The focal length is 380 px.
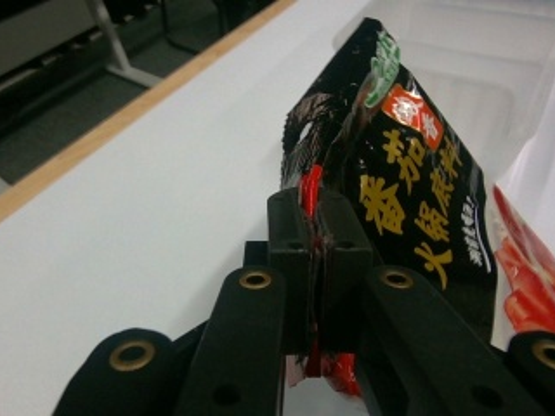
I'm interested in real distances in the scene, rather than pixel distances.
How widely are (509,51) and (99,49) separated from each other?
7.035 ft

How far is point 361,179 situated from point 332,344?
60 mm

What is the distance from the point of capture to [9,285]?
274 mm

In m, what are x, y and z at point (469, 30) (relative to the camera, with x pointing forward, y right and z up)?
(0.381, 0.193, 0.179)

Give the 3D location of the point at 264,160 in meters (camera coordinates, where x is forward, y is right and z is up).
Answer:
(0.335, -0.012, 0.042)

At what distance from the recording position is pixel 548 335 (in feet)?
0.200

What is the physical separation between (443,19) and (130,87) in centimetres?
162.2

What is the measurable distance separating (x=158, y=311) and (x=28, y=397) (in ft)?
0.287

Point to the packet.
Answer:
(413,189)

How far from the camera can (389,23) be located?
0.352 meters

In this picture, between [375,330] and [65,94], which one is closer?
[375,330]

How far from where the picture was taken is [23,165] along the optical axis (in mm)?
1426

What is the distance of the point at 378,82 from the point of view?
0.143 meters

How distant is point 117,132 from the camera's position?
1.271ft

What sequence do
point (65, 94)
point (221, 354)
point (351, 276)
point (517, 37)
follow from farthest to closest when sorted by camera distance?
point (65, 94) > point (517, 37) > point (351, 276) > point (221, 354)

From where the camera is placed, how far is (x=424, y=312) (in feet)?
0.214

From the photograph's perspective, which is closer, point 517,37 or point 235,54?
point 517,37

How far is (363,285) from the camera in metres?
0.076
